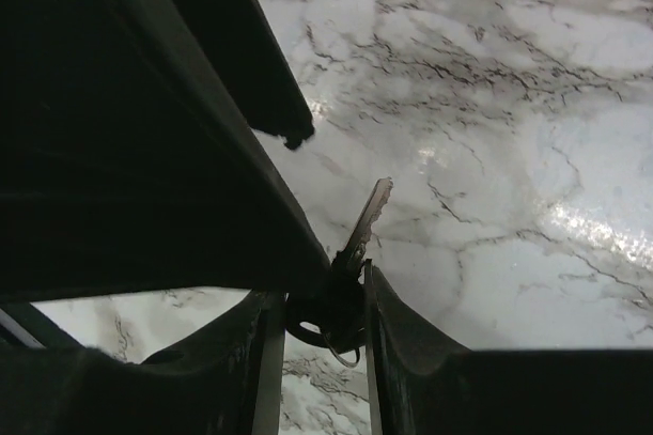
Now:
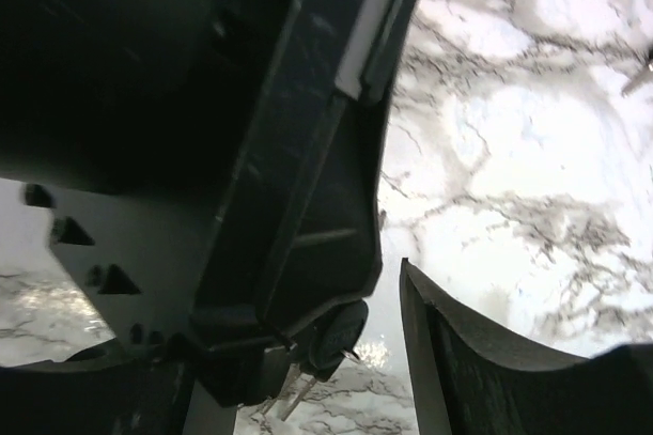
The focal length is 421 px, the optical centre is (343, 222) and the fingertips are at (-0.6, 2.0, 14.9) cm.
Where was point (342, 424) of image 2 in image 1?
[344, 426]
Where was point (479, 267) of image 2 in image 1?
[539, 320]
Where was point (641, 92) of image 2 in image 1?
out of view
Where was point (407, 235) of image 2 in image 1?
[450, 259]
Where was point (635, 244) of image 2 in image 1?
out of view
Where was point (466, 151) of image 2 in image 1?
[546, 179]
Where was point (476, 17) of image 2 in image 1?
[590, 23]
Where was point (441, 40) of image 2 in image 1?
[534, 51]
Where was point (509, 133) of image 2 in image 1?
[618, 164]
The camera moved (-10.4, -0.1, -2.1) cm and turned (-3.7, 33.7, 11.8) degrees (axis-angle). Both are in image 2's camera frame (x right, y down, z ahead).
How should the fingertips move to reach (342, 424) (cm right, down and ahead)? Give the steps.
Same point in image 1: (344, 426)
Lens distortion: small
Without the rotation = (344, 426) rotated by (3.7, -33.7, -11.8) degrees = (120, 445)
Disparity in x = 120 - 342 = -222 px
Pixels from centre = 120 - 343 = -223 px
Depth = (focal length · move right - pixels from centre · move ahead) / disparity = (421 · (-10.4) - (-223) · (-2.1)) / (-222) = (-4378.4 - 468.3) / (-222) = -4846.7 / (-222) = 21.8 cm
Right of the camera = (x - centre x) · depth / focal length = (342 - 343) · 21.8 / 421 = -0.1 cm
Down from the camera = (y - centre y) · depth / focal length = (424 - 222) · 21.8 / 421 = 10.5 cm
From the fingertips = (right, down, depth) - fingertips = (-0.1, 10.5, 21.8) - (-0.6, 2.0, 14.9) = (0.5, 8.5, 6.9) cm
Between the fingers? no
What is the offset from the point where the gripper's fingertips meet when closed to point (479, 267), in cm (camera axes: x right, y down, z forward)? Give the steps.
Same point in image 1: (539, 320)
Lens distortion: small
Without the rotation = (539, 320) rotated by (3.7, -33.7, -11.8) degrees = (291, 270)
Disparity in x = 291 - 479 = -188 px
Pixels from centre = 291 - 343 = -52 px
Depth = (focal length · move right - pixels from centre · move ahead) / disparity = (421 · (-10.4) - (-52) · (-2.1)) / (-188) = (-4378.4 - 109.2) / (-188) = -4487.6 / (-188) = 23.9 cm
Right of the camera = (x - centre x) · depth / focal length = (479 - 343) · 23.9 / 421 = 7.7 cm
Down from the camera = (y - centre y) · depth / focal length = (267 - 222) · 23.9 / 421 = 2.6 cm
From the fingertips = (right, down, depth) - fingertips = (7.7, 2.6, 23.9) - (-0.6, 2.0, 14.9) = (8.3, 0.6, 9.0) cm
Between the fingers? no
